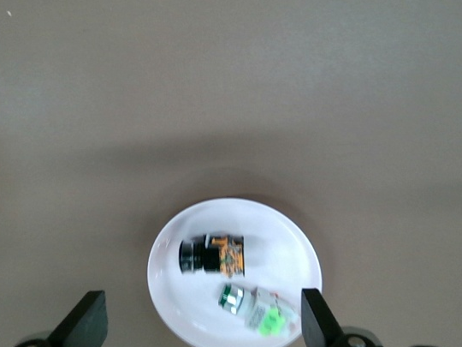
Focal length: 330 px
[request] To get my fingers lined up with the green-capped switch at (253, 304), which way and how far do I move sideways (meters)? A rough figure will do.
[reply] 0.04 meters to the right
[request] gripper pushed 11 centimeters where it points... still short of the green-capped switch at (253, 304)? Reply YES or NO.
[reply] YES
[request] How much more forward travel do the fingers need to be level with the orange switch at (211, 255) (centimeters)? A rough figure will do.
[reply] 17 centimeters
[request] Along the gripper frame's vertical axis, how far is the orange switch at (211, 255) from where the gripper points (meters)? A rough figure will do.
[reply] 0.04 meters down
